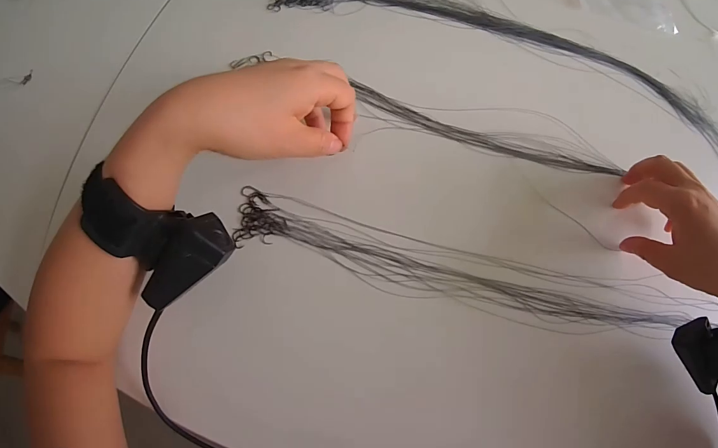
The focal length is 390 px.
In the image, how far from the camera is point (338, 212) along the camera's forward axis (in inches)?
11.11

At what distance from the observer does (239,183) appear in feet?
0.949

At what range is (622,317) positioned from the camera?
9.98 inches

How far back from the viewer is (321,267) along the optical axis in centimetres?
27.3

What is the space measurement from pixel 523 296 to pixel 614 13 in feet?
1.116

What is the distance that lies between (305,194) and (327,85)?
88 millimetres

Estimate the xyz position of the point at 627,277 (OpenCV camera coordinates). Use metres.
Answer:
(0.216, 0.050, 0.262)

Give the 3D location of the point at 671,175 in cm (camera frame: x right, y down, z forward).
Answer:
(22.8, -3.0, 21.7)

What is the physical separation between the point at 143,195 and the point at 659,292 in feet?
1.260

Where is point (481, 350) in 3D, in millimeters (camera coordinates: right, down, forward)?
(84, 92, 258)

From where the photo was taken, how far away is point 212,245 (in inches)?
8.27

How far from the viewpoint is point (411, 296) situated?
10.49 inches

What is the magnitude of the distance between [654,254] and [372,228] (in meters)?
0.217

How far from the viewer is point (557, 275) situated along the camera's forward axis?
26.6 cm

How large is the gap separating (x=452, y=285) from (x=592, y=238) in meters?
0.123

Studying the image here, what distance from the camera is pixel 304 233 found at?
0.913ft

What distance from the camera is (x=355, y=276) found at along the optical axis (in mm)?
271
